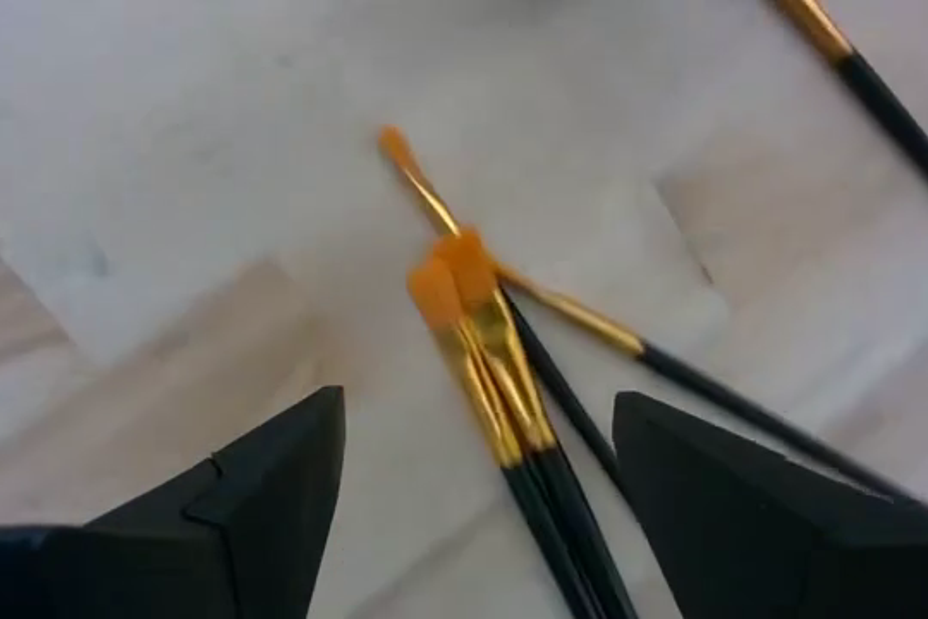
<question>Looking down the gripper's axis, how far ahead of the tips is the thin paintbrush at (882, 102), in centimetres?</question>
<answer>Close to 7.2 centimetres.</answer>
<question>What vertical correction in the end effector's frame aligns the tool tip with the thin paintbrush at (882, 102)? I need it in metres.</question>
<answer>Shift 0.059 metres up.</answer>
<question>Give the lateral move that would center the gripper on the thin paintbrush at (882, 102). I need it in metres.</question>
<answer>Just about 0.118 metres right.</answer>
